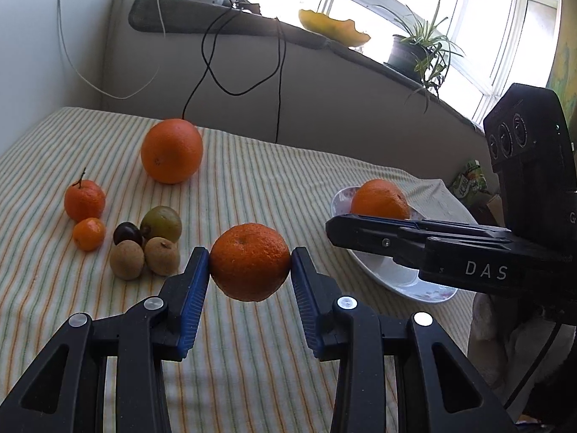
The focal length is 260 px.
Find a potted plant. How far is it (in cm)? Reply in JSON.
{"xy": [420, 49], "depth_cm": 48.6}
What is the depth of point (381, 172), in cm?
43.6
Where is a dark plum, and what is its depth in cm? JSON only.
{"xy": [127, 233], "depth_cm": 17.7}
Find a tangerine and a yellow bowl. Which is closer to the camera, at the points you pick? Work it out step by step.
Tangerine: at (249, 262), depth ~ 10.7 cm
Yellow bowl: at (334, 26), depth ~ 47.4 cm
Compare the depths: 10.7 < 47.4
Closer: tangerine
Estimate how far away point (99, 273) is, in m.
0.16
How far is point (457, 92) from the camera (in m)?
1.34
